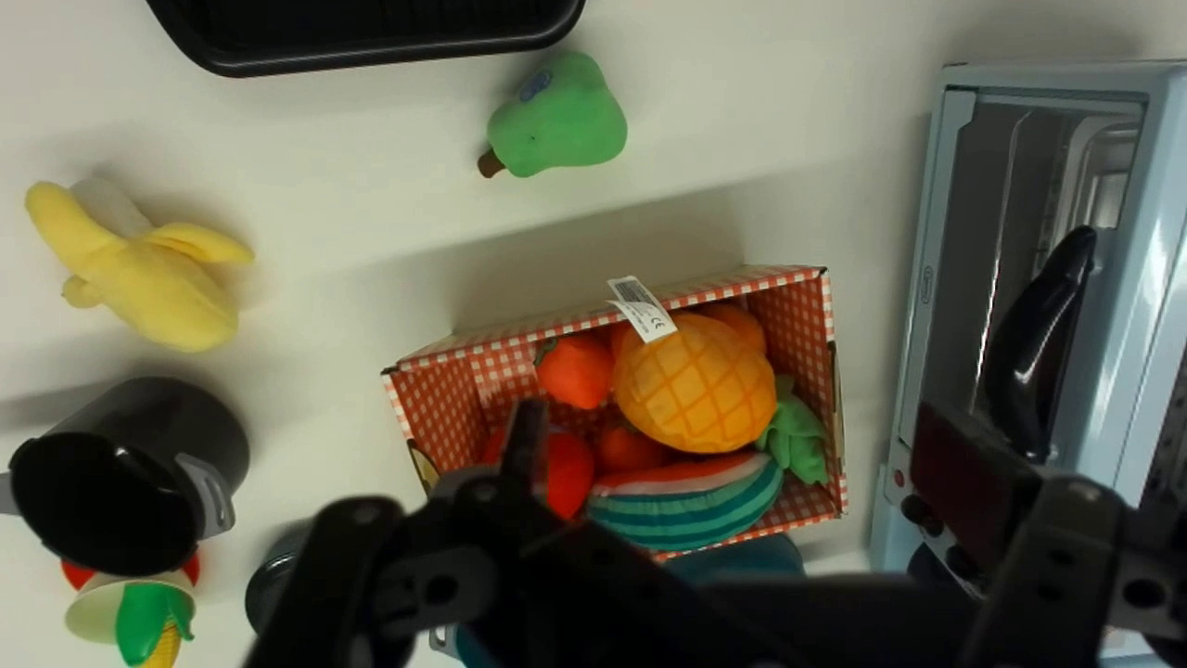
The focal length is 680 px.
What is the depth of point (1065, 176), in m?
0.35
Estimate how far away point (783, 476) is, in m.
0.45
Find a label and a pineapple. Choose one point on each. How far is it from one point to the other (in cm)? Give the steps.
Label: at (636, 302), depth: about 36.7 cm
Pineapple: at (694, 378), depth: about 37.4 cm
Difference across the image: about 5.2 cm
Depth difference = 37.4 - 36.7 = 0.7 cm
Straight-line distance = sqrt(difference across the image^2 + depth difference^2) = sqrt(5.2^2 + 0.7^2) = 5.2 cm
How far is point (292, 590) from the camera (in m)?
0.09
